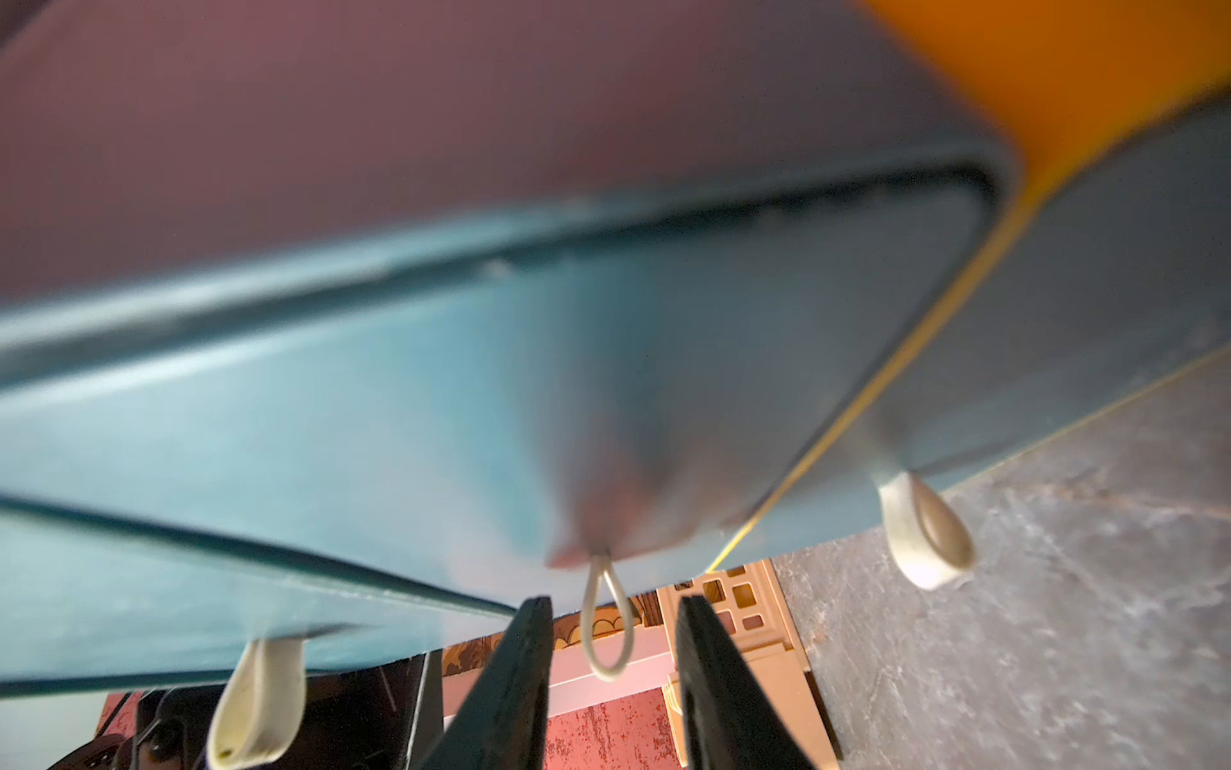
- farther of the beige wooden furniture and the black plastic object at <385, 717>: The beige wooden furniture
